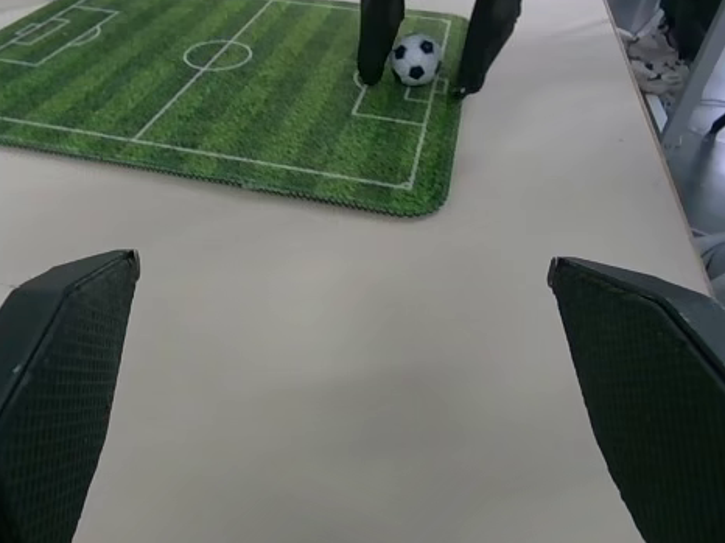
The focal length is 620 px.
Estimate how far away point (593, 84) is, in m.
0.28
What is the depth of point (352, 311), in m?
0.17
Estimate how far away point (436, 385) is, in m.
0.14
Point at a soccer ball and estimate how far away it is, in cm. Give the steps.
Position in the image: (417, 52)
Edges: (415, 35), (415, 84)
Span in the image = 84 - 35 = 49 px
Physical span ≈ 2.1 cm
Distance = focal length · physical span / span in the image = 620 · 2.1 / 49 = 26.6 cm
